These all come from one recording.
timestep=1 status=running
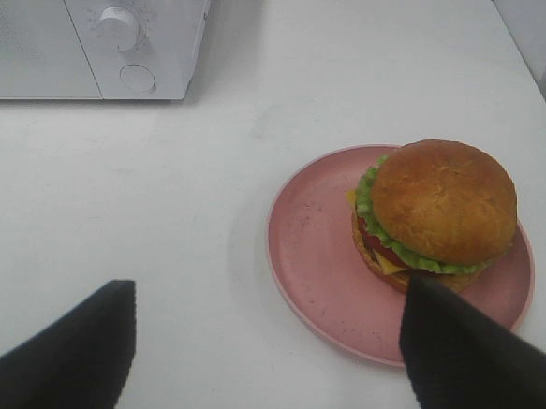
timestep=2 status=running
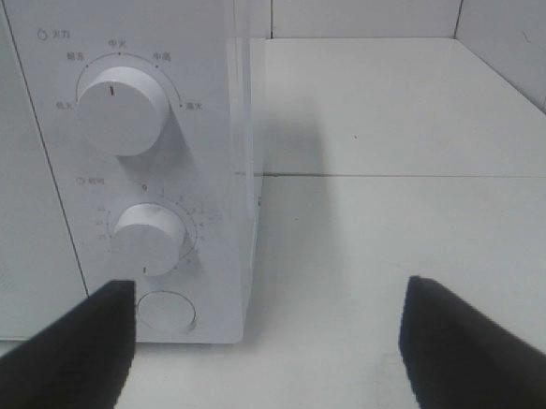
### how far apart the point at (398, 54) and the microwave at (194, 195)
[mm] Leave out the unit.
798

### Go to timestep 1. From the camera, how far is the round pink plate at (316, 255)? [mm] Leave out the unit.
403

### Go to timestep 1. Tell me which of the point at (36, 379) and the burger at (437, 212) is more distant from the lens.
burger at (437, 212)

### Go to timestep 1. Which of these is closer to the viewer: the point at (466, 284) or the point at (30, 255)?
point at (466, 284)

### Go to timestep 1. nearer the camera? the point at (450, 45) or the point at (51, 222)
point at (51, 222)

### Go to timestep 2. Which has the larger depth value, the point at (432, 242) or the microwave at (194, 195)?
point at (432, 242)

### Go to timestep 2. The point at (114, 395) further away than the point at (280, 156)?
No.

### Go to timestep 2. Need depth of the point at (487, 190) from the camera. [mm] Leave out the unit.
501

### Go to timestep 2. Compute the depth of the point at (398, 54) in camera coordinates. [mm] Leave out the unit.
927

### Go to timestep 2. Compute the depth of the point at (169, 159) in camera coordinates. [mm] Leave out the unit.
233

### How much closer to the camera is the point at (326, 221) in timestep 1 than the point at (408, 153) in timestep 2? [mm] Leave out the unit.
145

